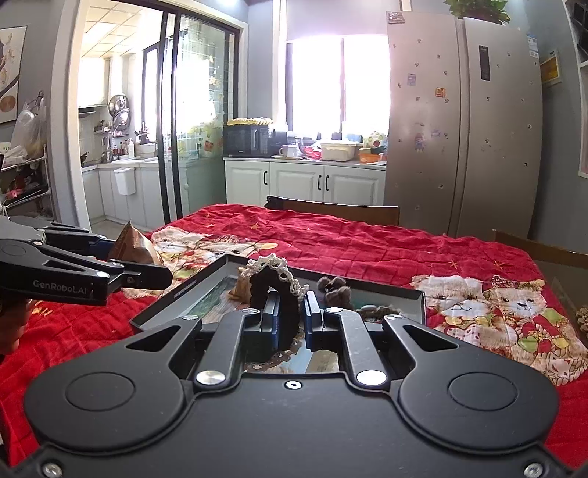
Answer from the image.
In camera coordinates, the surface at (311,158) has a depth of 6.7ft.
The distance from the camera to the surface at (375,300) is 1.2ft.
The camera sees the surface at (355,122) at a depth of 7.0ft.
Relative to the camera, the surface at (443,205) sits at a depth of 4.3ft.
